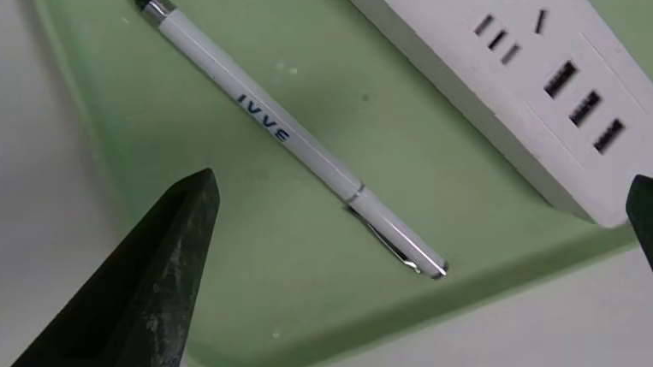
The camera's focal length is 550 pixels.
Which sits closer to the camera, pixel [159, 303] or the power strip @ [517, 58], in this frame?
Answer:
Pixel [159, 303]
What's the distance to pixel [639, 133] from the camera position?
Answer:
18.5 cm
Is the pen @ [284, 130] less than 8 cm from the camera? (yes/no)
Answer:
No
Using depth, how far is the pen @ [284, 130] from the power strip @ [517, 58]?
Answer:
7.9 cm
